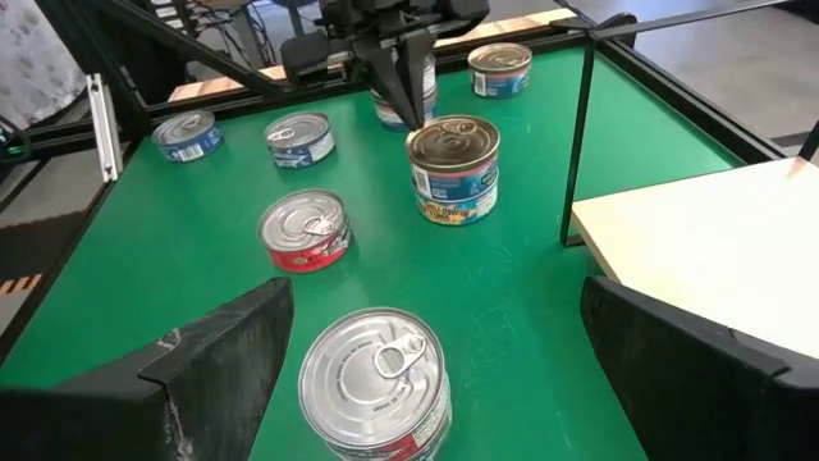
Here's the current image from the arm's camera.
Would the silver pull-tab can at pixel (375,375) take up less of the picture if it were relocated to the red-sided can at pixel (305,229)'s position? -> yes
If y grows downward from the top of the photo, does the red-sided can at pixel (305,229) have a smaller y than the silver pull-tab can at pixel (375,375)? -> yes
